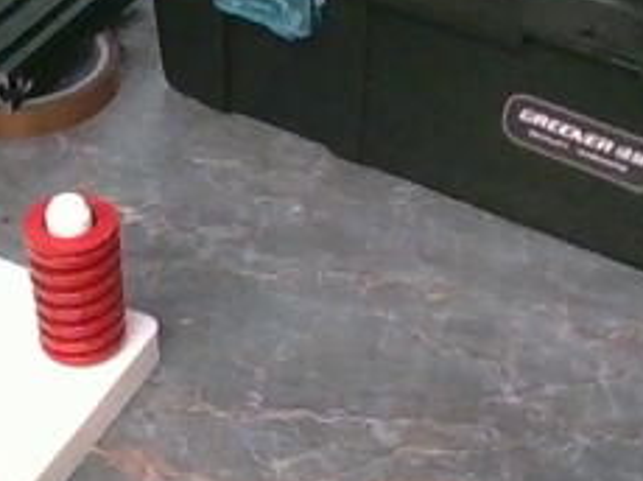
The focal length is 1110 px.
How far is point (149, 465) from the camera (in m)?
0.357
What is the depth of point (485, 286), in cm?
42.2
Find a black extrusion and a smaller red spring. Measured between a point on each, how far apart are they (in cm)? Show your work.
Black extrusion: pixel (20, 23), depth ≈ 49.8 cm
Smaller red spring: pixel (76, 272), depth ≈ 34.2 cm
Difference in the image plane ≈ 11.5 cm
Depth difference = 49.8 − 34.2 = 15.6 cm
Distance = √(difference in the image plane² + depth difference²) = √(11.5² + 15.6²) = 19.4 cm
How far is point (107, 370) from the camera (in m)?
0.367
